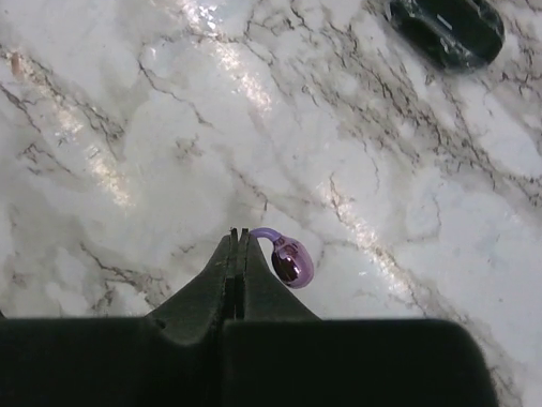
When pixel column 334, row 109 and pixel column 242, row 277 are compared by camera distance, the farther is pixel column 334, row 109.
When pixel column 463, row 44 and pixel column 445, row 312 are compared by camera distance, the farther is pixel column 445, row 312.
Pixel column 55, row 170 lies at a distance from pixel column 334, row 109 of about 16.0 centimeters.
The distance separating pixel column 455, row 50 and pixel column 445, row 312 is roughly 14.4 centimeters.
